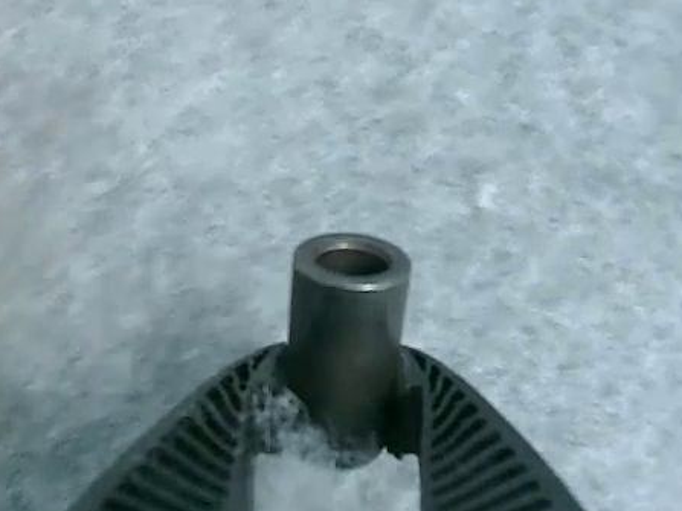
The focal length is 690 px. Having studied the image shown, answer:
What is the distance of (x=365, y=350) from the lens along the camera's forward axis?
109 mm

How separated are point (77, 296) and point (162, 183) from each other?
42 millimetres

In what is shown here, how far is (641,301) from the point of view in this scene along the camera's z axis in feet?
0.61

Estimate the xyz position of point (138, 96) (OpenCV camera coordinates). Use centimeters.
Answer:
(-6.4, -5.1, 22.1)

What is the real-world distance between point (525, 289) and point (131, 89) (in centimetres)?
13.7

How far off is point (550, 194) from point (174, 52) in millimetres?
126

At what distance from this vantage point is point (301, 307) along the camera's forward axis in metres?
0.11

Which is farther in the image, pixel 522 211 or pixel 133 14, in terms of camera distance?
pixel 133 14

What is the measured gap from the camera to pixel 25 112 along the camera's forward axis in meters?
0.23

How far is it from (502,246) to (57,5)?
167 millimetres

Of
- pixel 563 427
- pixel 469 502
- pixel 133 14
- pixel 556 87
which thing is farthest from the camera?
pixel 133 14

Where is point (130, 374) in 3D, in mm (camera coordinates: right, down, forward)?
(-60, 34, 202)

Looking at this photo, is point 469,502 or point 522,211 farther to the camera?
point 522,211

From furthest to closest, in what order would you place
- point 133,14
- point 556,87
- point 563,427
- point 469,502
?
1. point 133,14
2. point 556,87
3. point 563,427
4. point 469,502

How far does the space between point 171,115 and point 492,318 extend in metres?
0.12

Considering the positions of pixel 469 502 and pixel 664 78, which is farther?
pixel 664 78

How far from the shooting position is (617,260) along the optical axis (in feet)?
0.62

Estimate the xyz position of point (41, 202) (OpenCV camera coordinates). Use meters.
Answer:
(-0.092, -0.017, 0.218)

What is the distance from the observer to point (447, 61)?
8.23 inches

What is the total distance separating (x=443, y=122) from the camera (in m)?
0.20

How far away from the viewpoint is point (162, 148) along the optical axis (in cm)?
21.6

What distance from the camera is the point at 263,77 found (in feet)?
0.71
